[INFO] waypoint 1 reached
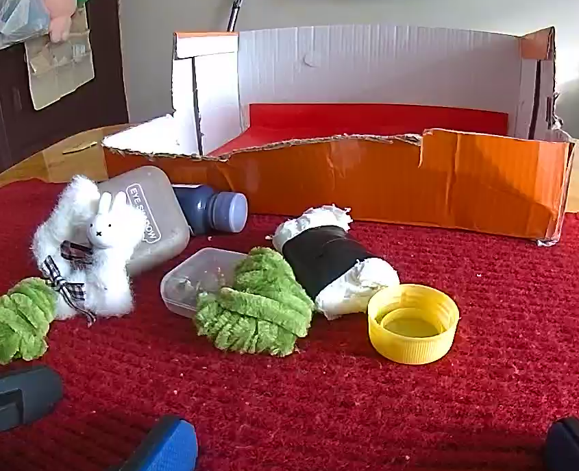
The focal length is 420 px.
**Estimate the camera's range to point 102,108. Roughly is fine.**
Its depth is about 1559 millimeters.

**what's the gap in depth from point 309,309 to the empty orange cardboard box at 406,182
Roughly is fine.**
The empty orange cardboard box at 406,182 is 58 millimeters farther back.

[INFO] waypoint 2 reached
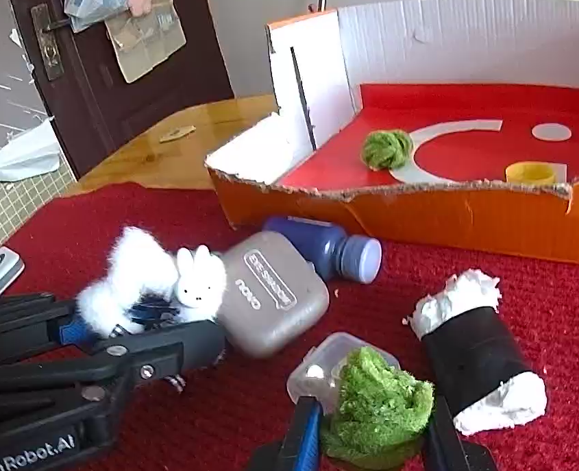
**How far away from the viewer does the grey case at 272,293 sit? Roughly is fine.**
Somewhere near 172 millimeters.

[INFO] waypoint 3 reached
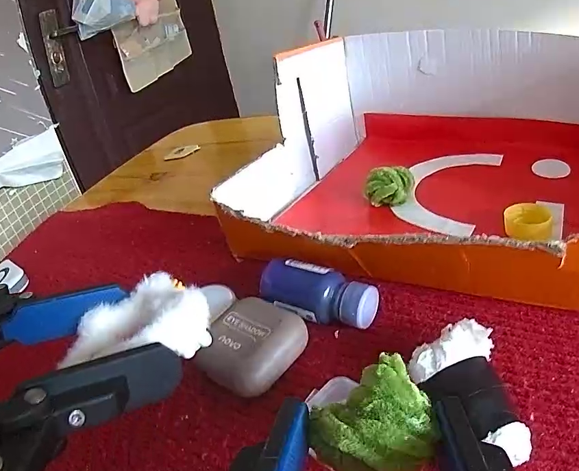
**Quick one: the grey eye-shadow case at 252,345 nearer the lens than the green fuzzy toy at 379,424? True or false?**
False.

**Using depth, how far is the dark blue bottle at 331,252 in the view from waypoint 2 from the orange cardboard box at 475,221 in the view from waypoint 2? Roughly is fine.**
Around 67 millimeters.

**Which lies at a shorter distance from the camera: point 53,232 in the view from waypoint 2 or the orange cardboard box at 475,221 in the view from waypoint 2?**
The orange cardboard box at 475,221 in the view from waypoint 2 is closer to the camera.

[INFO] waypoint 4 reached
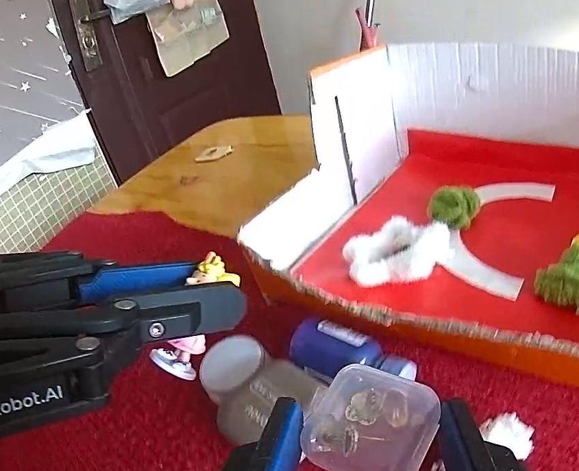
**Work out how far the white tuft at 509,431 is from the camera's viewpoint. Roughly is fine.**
130 millimeters.

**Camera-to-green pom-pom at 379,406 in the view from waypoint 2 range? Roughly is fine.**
Roughly 99 millimeters from the viewpoint.

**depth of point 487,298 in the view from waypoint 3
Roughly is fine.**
Depth: 193 millimeters.

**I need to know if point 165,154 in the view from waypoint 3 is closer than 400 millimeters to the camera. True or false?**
False.

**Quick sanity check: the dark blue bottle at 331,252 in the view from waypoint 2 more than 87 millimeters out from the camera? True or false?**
True.

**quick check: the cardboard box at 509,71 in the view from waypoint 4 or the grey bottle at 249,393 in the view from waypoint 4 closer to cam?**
Should be the grey bottle.

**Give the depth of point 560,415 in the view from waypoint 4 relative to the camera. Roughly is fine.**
Roughly 143 millimeters from the viewpoint.

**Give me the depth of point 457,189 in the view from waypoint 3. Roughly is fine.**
290 millimeters from the camera.

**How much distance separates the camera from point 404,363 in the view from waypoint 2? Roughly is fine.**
151 millimeters or so.

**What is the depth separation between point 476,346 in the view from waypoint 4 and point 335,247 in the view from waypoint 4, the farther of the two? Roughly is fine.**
About 129 millimeters.

